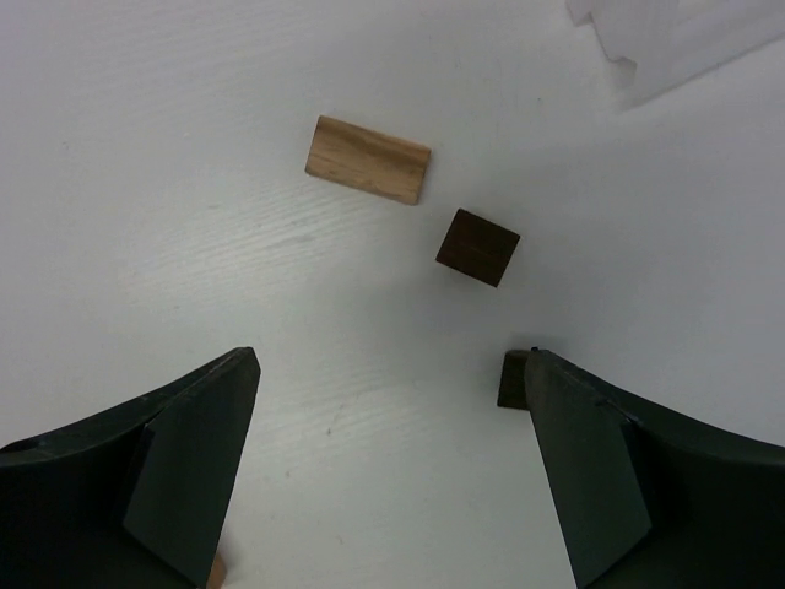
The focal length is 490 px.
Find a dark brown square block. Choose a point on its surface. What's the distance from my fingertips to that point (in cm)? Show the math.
Where the fingertips would meet: at (388, 360), depth: about 14.9 cm
Dark brown square block: at (478, 248), depth: about 24.7 cm
Forward = object depth - fingertip depth = 24.7 - 14.9 = 9.8 cm
Right of the fingertips: about 4.6 cm
Down from the fingertips: about -4.3 cm
Straight-line distance = sqrt(forward^2 + right^2 + down^2) = sqrt(9.8^2 + 4.6^2 + (-4.3)^2) = 11.6 cm
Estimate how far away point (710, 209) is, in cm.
26.1
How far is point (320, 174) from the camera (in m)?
0.245
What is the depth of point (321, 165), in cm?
24.4
